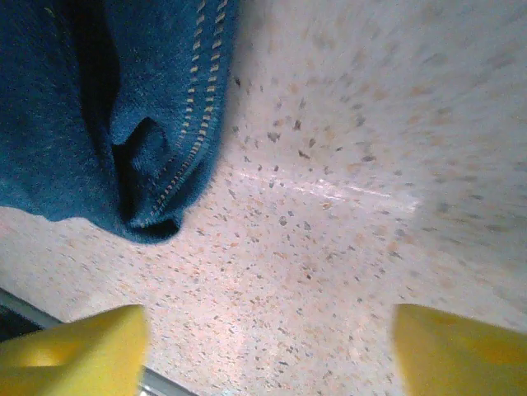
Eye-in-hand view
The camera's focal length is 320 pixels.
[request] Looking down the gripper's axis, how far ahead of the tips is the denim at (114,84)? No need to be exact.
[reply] 0.05 metres.
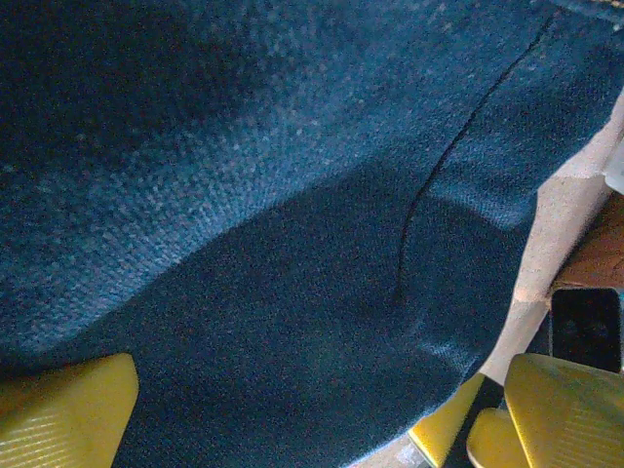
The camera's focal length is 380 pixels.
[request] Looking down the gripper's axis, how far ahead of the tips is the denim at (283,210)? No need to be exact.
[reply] 0.04 metres.
